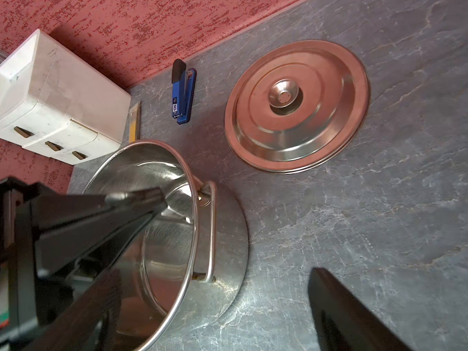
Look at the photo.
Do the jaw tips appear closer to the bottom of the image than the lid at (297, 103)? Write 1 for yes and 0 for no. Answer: 1
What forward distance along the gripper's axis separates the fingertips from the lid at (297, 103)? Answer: 340 mm
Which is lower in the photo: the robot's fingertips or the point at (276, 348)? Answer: the point at (276, 348)
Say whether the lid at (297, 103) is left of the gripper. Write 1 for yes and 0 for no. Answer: 0
